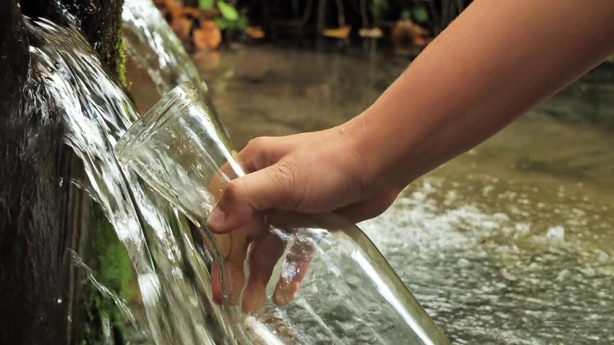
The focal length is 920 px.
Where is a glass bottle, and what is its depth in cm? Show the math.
Location: (275, 244)
Edge pixels: (135, 124), (447, 342)
Apparent span = sqrt((447 - 135)^2 + (342 - 124)^2) = 381 px
Real span: about 22.0 cm
Distance from the camera = focal length * real span / apparent span = 920 * 22.0 / 381 = 53.1 cm
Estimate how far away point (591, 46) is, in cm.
50.0
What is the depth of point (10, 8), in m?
0.471
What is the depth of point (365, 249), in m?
0.539
